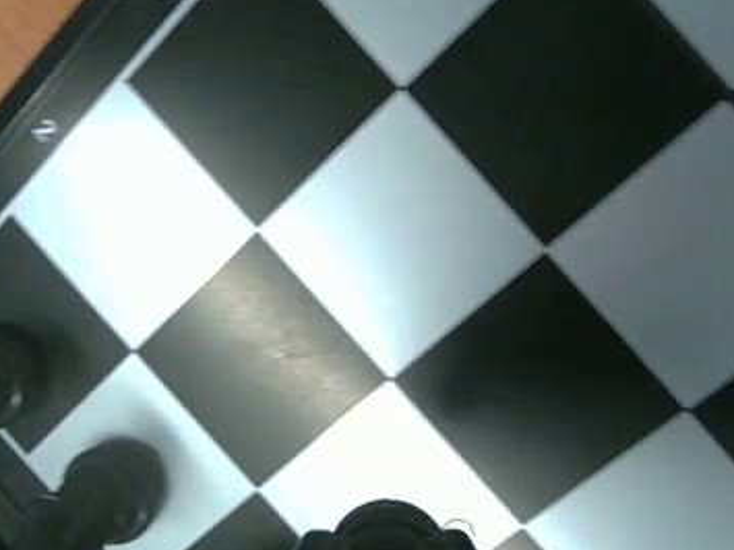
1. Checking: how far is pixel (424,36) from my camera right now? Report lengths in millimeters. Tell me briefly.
Pixel (424,36) is at a depth of 117 millimeters.
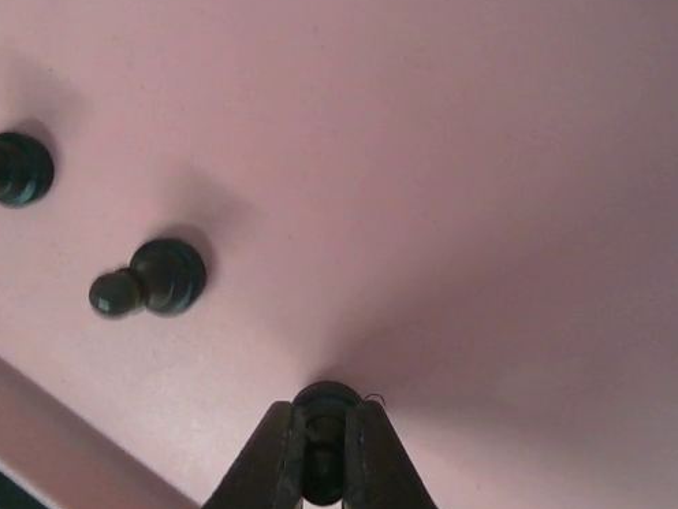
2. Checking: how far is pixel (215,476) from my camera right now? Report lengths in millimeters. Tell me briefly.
Pixel (215,476) is at a depth of 115 millimeters.
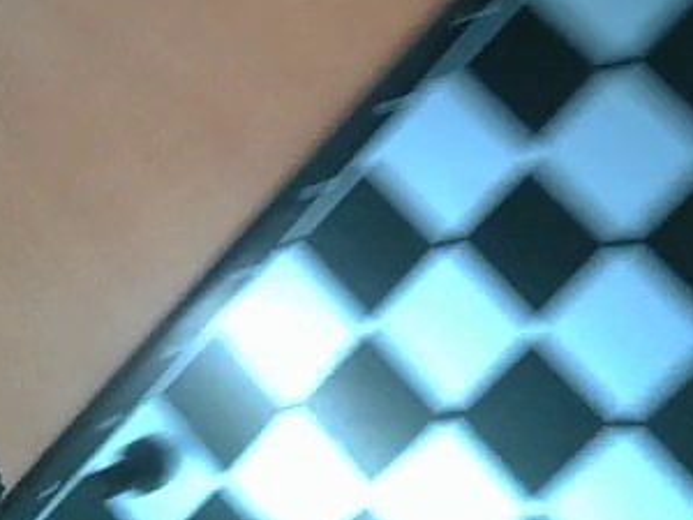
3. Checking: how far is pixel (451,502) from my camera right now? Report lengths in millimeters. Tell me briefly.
Pixel (451,502) is at a depth of 243 millimeters.
